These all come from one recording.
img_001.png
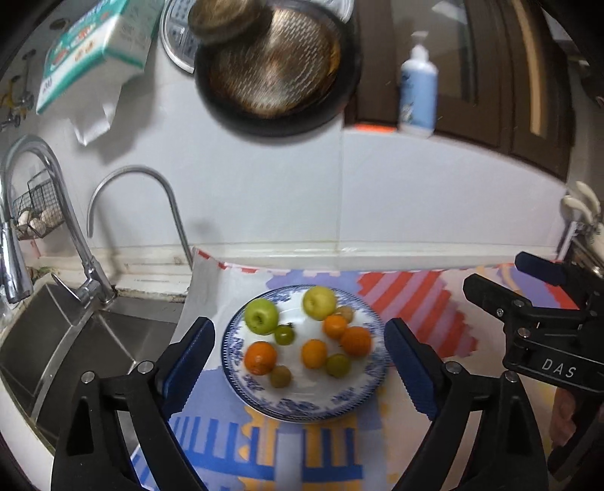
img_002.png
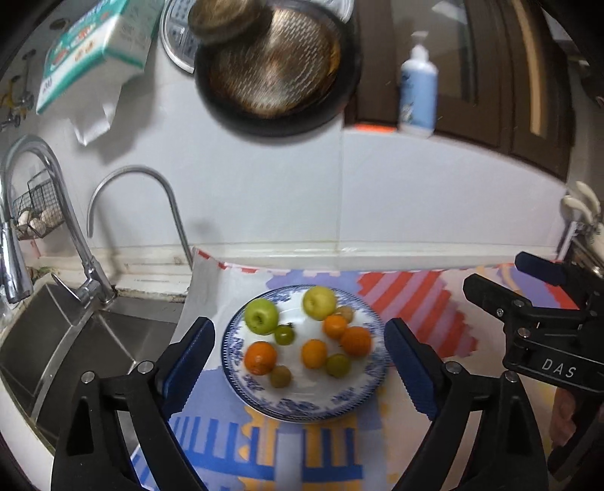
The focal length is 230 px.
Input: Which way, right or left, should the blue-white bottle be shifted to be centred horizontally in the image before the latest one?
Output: left
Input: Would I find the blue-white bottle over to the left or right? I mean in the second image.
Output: right
